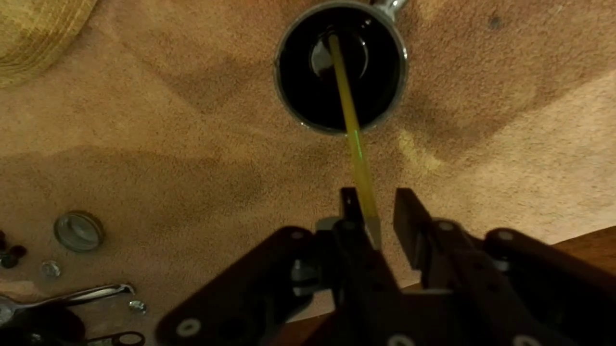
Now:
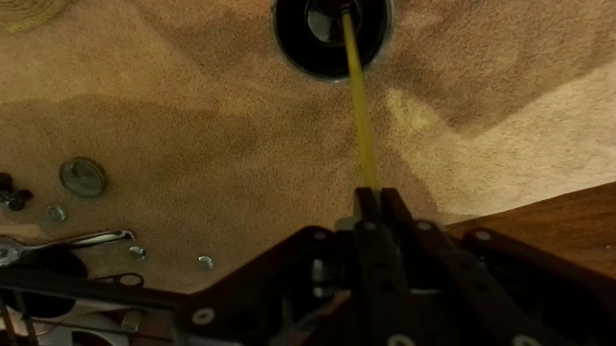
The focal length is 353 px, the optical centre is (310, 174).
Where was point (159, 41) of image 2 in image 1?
[156, 90]
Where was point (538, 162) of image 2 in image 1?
[563, 200]
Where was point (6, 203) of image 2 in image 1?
[0, 260]
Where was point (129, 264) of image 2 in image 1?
[129, 319]
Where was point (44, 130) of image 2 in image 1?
[37, 184]
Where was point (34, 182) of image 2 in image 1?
[28, 238]
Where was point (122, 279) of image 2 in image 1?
[121, 338]
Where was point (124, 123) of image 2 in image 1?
[122, 174]
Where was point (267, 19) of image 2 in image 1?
[270, 64]
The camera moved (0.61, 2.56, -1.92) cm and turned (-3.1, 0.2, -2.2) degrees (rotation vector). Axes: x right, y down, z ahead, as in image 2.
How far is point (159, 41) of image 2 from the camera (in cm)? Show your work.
In image 1: (156, 90)
Lens distortion: small
Corrected for the turn = (156, 90) rotated by (3.1, -0.2, 2.2) degrees = (156, 63)
Disparity in y = 63 - 41 = 22 px
Pixels from centre = 63 - 174 = -111 px
Depth = (focal length · move down - pixels from centre · move ahead) / disparity = (353 · 2.56 - (-111) · (-1.92)) / 22 = (903.68 - 213.12) / 22 = 690.56 / 22 = 31.4 cm
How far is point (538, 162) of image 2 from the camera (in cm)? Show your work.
In image 1: (563, 200)
Lens distortion: small
Corrected for the turn = (563, 200) rotated by (3.1, -0.2, 2.2) degrees = (560, 190)
Disparity in y = 190 - 162 = 28 px
Pixels from centre = 190 - 174 = 16 px
Depth = (focal length · move down - pixels from centre · move ahead) / disparity = (353 · 2.56 - 16 · (-1.92)) / 28 = (903.68 - (-30.72)) / 28 = 934.4 / 28 = 33.4 cm
